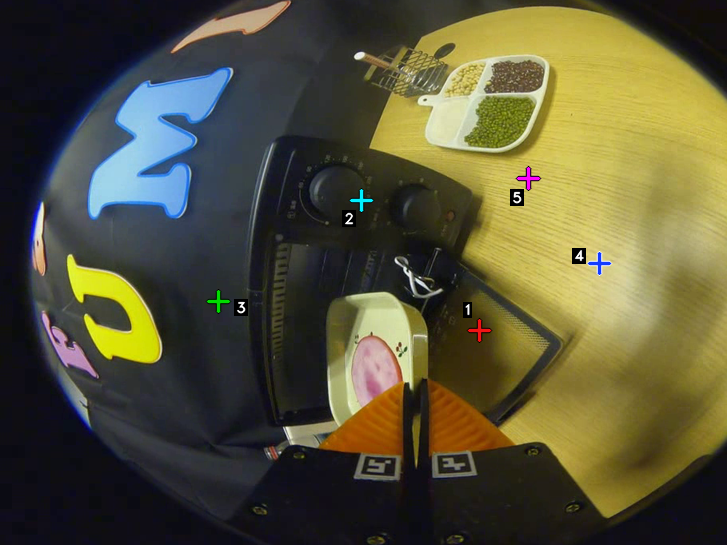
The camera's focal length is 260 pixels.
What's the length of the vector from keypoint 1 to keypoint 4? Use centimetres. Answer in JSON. {"value_cm": 10.6}
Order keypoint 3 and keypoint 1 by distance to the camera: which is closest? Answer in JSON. {"value": "keypoint 1"}
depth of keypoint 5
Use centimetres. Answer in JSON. {"value_cm": 16.8}
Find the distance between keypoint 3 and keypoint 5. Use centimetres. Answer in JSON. {"value_cm": 59.1}
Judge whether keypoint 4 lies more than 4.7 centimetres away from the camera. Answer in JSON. {"value": true}
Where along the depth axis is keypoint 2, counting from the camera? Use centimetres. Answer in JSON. {"value_cm": 15.8}
